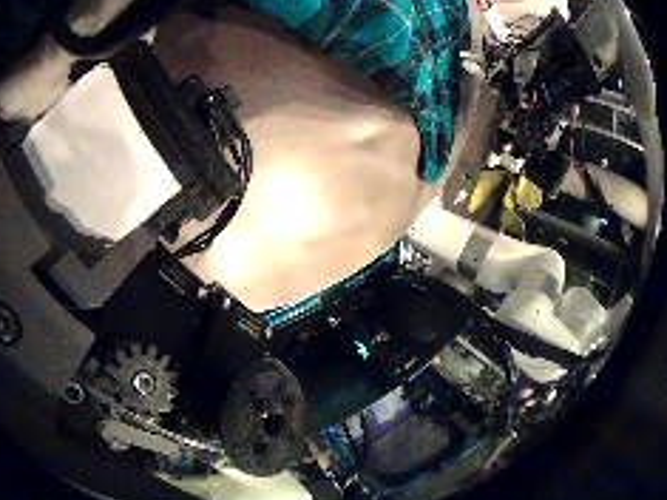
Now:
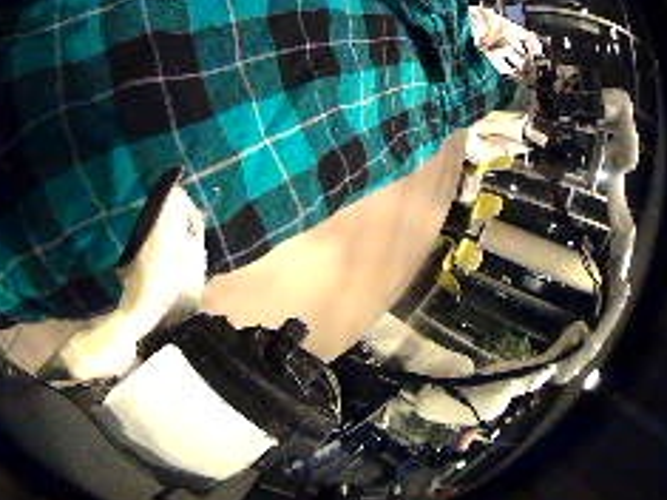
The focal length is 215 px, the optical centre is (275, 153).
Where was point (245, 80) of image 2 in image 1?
out of view
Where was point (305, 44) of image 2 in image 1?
out of view
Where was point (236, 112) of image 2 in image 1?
out of view
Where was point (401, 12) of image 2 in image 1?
out of view
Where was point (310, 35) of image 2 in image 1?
out of view
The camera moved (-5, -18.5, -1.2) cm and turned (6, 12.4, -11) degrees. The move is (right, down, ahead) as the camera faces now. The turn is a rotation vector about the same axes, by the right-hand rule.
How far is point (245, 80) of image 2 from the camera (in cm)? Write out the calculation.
Same point in image 1: out of view, so can't triangulate
Estimated depth ≈ 10.6 cm
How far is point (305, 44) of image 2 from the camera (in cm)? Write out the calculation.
Same point in image 1: out of view, so can't triangulate
Estimated depth ≈ 12.0 cm
